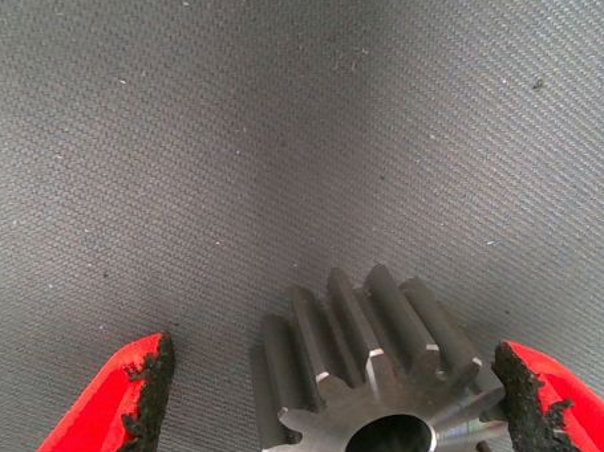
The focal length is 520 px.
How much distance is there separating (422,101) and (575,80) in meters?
0.03

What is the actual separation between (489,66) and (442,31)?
0.01 metres

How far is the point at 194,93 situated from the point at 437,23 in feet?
0.13

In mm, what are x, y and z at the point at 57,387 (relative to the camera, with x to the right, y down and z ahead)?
(-47, 31, 96)

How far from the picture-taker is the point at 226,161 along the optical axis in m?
0.08

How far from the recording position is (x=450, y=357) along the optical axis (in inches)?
3.23

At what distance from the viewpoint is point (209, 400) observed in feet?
0.34

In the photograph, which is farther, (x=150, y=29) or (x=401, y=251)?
(x=401, y=251)

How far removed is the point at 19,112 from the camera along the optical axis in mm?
75

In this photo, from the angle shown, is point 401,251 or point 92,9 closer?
point 92,9

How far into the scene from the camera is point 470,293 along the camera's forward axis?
0.10m

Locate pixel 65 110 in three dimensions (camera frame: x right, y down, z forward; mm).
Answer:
(-35, -17, 76)

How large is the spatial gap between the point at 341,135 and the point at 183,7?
0.103 feet

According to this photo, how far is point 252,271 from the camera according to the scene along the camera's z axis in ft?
0.31

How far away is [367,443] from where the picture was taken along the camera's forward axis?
0.292 feet

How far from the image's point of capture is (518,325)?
0.11 metres

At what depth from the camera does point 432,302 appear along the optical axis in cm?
9.4

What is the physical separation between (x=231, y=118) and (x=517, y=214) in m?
0.06

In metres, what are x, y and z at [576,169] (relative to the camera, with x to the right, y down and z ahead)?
(0.051, -0.011, 0.098)

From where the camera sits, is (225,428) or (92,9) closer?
(92,9)

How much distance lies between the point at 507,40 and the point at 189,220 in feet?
0.20
